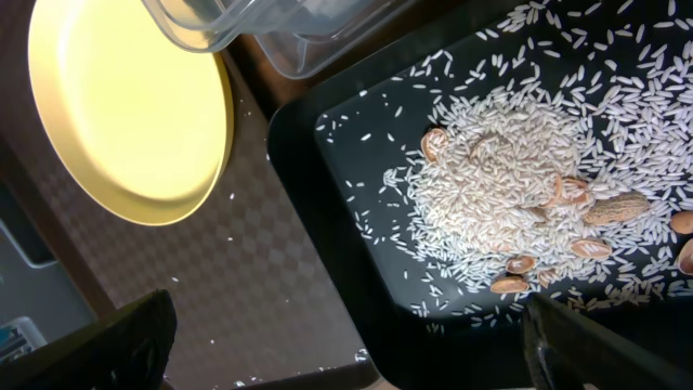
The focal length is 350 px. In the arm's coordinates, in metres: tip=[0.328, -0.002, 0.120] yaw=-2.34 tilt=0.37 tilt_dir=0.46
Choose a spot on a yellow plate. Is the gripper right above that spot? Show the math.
Yellow plate: pixel (133, 95)
Spot straight below the gripper: (417, 191)
Offset right in the image ≈ -0.218 m
Offset up in the image ≈ 0.052 m
Image right, in the arm's axes = (cos(yaw), sin(yaw)) = (cos(-2.34), sin(-2.34)) = (-0.696, -0.718)
Image up, in the arm's axes = (-sin(yaw), cos(yaw)) = (0.718, -0.696)
Move = offset right * image right + offset up * image up = -0.218 * (-0.696, -0.718) + 0.052 * (0.718, -0.696) = (0.189, 0.120) m
Goal = tip + move = (0.328, -0.002) + (0.189, 0.120) = (0.517, 0.118) m
Distance to move = sqrt(0.189^2 + 0.120^2) = 0.224 m
Lined up (within 0.02 m)? 0.224 >= 0.02, so no
